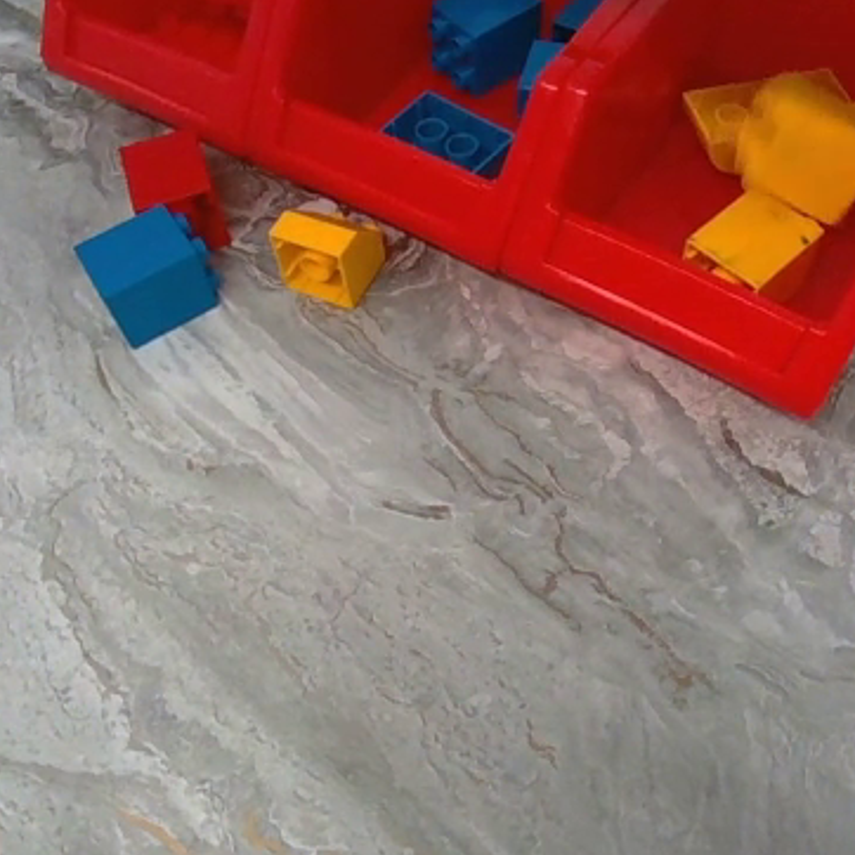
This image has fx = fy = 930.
(1) In the camera's image, would moving the red lego located at (x=166, y=171) straight to the right head it toward the yellow lego located at (x=329, y=258)?
Solution: Yes.
(2) To swap the yellow lego located at (x=329, y=258) and the red lego located at (x=166, y=171), which way should someone at the camera slide the red lego located at (x=166, y=171), right or left?
Solution: Right.
